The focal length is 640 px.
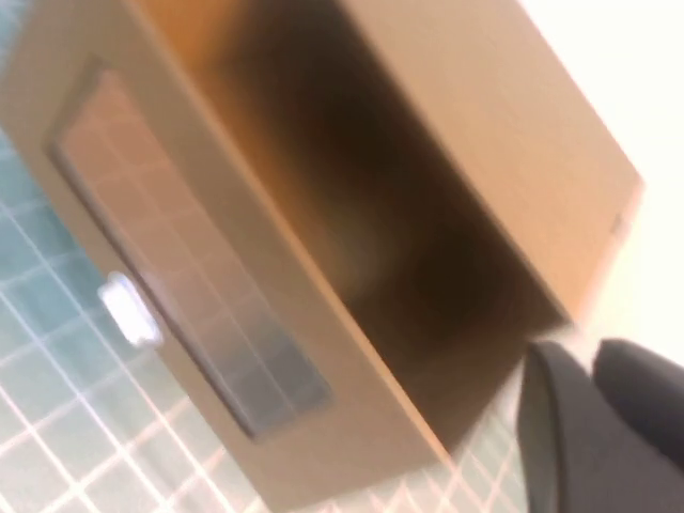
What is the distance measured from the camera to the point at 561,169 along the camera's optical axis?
0.44m

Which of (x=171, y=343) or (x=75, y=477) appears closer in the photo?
(x=171, y=343)

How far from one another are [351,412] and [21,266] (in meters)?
0.32

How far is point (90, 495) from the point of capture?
42.5 cm

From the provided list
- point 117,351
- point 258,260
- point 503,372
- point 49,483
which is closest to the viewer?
point 258,260

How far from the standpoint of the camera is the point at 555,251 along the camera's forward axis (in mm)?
362

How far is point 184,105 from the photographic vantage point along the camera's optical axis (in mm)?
261

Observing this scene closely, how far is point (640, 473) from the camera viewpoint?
7.2 cm

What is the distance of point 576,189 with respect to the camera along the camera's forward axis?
437mm

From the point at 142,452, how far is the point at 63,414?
0.201ft

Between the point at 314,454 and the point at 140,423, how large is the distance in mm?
220

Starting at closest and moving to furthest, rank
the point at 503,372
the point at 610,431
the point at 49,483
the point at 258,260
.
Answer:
the point at 610,431 → the point at 258,260 → the point at 503,372 → the point at 49,483

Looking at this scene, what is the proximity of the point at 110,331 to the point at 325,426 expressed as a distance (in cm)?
26.9

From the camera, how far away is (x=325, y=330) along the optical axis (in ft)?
0.87

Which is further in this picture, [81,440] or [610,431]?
[81,440]

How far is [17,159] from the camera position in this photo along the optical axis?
52.1 centimetres

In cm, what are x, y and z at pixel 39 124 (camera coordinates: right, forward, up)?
(-15.2, 33.7, 7.2)

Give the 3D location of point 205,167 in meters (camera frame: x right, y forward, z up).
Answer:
(-0.053, 0.268, 0.040)

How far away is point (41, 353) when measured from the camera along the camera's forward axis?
1.484 feet

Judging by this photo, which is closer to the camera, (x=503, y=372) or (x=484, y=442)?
(x=503, y=372)

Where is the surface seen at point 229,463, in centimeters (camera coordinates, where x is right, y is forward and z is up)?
(-8.1, 50.5, -15.6)

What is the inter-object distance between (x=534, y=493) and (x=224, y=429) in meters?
0.25

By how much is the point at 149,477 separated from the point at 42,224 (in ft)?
0.69
